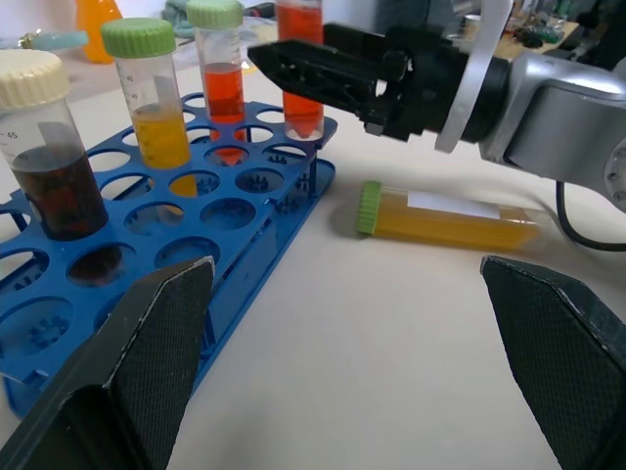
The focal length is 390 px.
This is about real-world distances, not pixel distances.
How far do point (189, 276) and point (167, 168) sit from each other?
16.7cm

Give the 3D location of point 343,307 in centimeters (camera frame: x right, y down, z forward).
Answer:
(1.7, 4.0, 21.1)

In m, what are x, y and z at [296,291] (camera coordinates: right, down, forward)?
(-0.009, 0.032, 0.220)

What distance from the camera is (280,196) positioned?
21.3 cm

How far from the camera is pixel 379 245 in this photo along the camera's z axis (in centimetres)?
25.1

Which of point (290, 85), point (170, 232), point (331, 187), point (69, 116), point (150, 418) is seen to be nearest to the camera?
point (150, 418)

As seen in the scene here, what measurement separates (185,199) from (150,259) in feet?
0.157

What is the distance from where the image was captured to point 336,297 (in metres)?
0.217

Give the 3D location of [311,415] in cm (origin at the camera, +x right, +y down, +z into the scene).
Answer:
(0.0, 7.7, 16.4)

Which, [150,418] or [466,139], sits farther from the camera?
[466,139]

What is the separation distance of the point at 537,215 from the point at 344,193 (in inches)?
5.18

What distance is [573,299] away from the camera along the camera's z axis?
70 millimetres

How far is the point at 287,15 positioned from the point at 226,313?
0.557ft

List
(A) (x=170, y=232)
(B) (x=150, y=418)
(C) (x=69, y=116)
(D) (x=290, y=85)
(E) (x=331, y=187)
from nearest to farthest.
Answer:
(B) (x=150, y=418) → (C) (x=69, y=116) → (A) (x=170, y=232) → (D) (x=290, y=85) → (E) (x=331, y=187)

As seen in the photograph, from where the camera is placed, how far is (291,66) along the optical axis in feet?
0.702

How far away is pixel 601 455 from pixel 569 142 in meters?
0.183

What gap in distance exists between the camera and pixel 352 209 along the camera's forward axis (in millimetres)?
281

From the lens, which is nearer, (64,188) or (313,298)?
(64,188)

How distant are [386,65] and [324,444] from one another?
181 mm

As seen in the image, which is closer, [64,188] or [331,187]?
[64,188]

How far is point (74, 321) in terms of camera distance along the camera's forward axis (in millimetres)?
146

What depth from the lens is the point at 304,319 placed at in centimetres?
20.5

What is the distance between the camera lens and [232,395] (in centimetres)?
17.1
